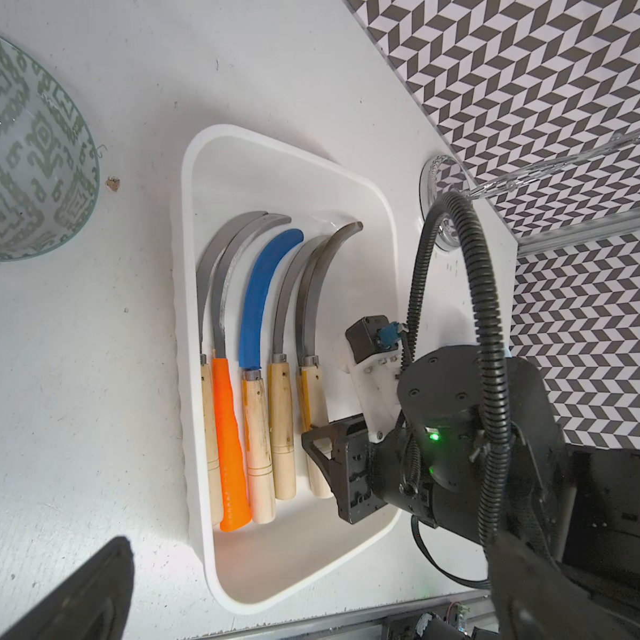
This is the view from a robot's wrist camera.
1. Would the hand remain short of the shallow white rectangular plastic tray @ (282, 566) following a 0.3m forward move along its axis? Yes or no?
no
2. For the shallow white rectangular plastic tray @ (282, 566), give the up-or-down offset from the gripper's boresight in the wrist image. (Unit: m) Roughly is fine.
down 0.22m
